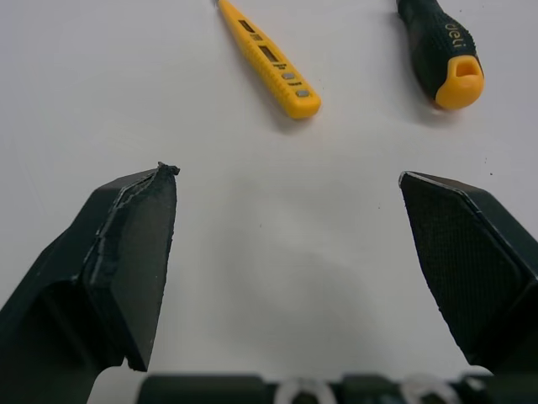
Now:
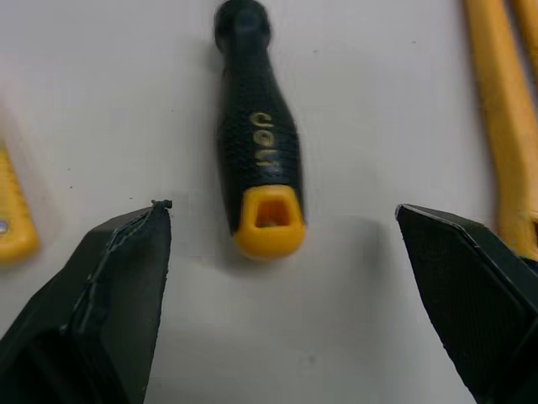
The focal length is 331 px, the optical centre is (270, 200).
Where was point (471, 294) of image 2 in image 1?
on the gripper
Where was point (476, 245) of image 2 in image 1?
on the gripper
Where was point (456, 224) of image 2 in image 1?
on the gripper
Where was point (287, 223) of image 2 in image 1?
moved
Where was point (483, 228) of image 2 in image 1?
on the gripper
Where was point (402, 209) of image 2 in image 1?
on the gripper
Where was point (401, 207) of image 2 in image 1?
on the gripper
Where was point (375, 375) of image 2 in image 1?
out of view
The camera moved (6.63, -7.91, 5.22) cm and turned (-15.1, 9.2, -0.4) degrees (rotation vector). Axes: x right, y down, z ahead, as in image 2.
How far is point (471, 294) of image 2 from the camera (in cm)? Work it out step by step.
Same point in image 1: it moves with the camera, so can't triangulate
Depth ≈ 6.7 cm
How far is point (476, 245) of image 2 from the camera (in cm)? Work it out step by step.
Same point in image 1: it moves with the camera, so can't triangulate
Depth ≈ 6.6 cm
